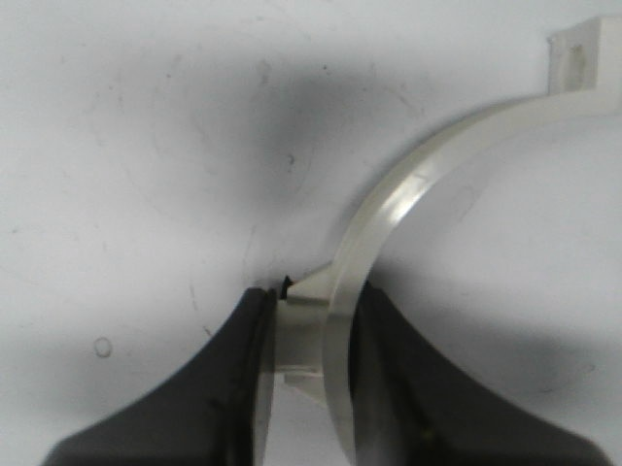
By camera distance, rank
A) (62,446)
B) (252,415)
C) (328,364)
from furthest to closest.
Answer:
1. (328,364)
2. (252,415)
3. (62,446)

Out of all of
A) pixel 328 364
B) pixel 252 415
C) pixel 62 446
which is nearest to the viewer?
pixel 62 446

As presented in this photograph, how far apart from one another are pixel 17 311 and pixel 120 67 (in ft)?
0.222

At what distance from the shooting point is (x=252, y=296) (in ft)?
0.366

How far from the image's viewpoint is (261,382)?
91 millimetres

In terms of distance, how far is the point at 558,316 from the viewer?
0.127m

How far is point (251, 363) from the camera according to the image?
8.3 centimetres

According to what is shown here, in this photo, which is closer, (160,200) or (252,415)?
(252,415)

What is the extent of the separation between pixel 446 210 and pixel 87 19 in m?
0.099

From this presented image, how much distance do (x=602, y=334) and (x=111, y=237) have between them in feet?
0.428

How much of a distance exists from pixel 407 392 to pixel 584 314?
0.259 feet

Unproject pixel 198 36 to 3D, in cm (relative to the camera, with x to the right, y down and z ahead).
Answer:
(-2.7, -4.2, 11.6)

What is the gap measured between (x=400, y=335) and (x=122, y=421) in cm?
5.2

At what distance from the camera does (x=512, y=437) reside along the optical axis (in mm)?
61

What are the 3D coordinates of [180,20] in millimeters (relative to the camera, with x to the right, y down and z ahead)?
(-32, -46, 115)

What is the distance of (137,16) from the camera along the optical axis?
115mm

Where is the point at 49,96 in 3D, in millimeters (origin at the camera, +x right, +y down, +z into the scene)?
(-64, -28, 117)

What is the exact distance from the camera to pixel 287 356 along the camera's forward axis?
0.119 m

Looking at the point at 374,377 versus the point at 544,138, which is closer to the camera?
the point at 374,377

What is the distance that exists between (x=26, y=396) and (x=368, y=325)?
9.5 cm

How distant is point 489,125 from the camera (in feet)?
0.355

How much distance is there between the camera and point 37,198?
12.0cm

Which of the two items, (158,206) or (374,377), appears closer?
(374,377)
